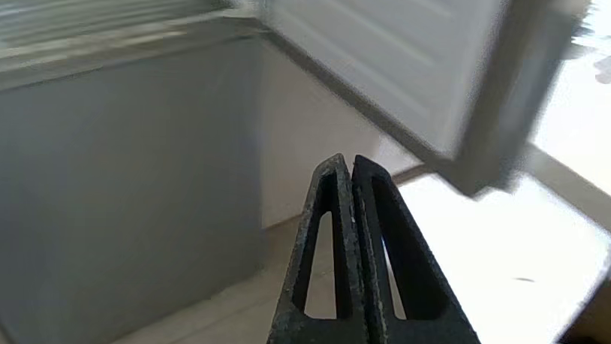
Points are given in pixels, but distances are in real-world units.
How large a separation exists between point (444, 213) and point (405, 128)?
106.0 cm

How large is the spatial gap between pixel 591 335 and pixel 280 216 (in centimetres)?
79.6

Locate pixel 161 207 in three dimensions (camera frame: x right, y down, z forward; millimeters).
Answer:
(-296, 73, 997)

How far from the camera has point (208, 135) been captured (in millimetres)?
960

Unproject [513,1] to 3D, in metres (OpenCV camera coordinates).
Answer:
(0.167, -0.137, 0.391)

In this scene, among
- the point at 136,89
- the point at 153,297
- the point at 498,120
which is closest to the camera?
the point at 498,120

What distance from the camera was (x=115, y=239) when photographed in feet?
3.219

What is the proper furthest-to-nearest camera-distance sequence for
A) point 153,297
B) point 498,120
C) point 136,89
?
point 153,297 → point 136,89 → point 498,120

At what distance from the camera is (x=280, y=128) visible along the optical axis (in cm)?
110.8

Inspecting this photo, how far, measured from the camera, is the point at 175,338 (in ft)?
3.882

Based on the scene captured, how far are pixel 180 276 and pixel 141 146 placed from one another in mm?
394

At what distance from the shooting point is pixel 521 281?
4.432 feet

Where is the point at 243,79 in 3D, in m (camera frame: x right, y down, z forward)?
(-0.118, -0.175, 0.933)

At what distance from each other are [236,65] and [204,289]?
2.002ft

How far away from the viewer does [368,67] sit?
0.560m

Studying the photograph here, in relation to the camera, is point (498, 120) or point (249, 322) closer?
point (498, 120)

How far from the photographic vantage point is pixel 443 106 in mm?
487

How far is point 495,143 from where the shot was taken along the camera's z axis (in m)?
0.466

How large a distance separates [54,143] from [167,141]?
0.192 metres

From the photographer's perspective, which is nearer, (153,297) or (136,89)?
(136,89)

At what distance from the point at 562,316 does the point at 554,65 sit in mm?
1072

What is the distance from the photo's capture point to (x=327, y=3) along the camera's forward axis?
0.581 m
